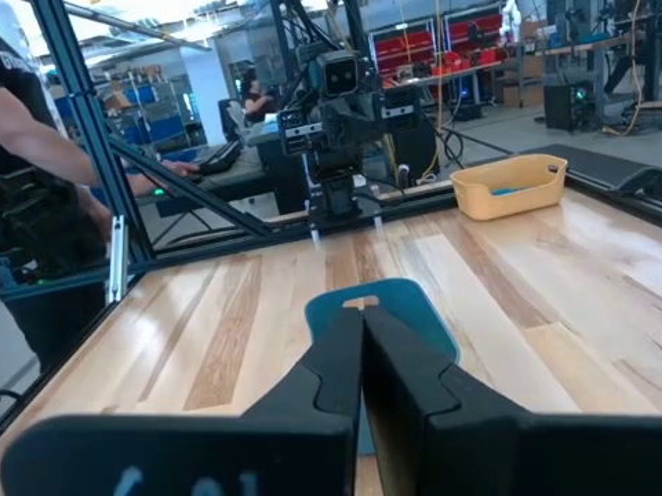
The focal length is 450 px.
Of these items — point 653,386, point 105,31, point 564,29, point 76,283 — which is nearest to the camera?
point 653,386

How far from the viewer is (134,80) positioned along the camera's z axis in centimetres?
388.8

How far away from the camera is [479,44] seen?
4.427m

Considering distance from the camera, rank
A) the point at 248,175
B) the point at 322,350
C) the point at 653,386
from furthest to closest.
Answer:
the point at 248,175 > the point at 653,386 > the point at 322,350

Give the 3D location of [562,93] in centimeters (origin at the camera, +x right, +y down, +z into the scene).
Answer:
(219.4, -147.6, 430.4)

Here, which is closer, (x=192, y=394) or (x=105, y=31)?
(x=192, y=394)

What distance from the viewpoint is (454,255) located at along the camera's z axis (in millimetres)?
582

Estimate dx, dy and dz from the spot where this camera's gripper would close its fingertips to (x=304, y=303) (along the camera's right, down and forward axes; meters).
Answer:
(-0.040, 0.049, 0.435)

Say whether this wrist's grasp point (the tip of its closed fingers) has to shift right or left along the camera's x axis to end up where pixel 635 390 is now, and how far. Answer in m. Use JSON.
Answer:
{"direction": "right", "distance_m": 0.205}

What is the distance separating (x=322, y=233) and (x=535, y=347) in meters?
0.441

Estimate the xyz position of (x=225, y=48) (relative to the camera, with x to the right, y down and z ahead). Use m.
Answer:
(-0.940, -1.769, 3.938)

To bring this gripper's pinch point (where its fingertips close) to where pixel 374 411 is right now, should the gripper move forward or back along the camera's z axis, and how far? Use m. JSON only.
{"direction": "back", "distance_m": 0.022}

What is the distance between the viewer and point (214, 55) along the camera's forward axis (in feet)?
12.924

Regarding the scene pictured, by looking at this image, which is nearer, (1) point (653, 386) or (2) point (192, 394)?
(1) point (653, 386)

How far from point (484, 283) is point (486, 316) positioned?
0.220 feet

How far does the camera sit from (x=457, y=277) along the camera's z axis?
0.524m

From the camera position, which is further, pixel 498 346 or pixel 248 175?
pixel 248 175

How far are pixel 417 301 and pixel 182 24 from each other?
4245 millimetres

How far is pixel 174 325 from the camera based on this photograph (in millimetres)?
555

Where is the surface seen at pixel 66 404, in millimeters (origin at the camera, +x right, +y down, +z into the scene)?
(-267, 158, 438)

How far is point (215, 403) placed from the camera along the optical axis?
0.396m

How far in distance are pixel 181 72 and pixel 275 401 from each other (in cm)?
443.4

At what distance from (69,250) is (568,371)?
2.722ft

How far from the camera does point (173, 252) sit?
0.797m

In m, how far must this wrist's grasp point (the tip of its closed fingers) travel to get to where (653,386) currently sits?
0.308

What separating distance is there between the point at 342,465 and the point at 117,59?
4.646 metres

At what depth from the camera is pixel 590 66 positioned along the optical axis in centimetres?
431.8
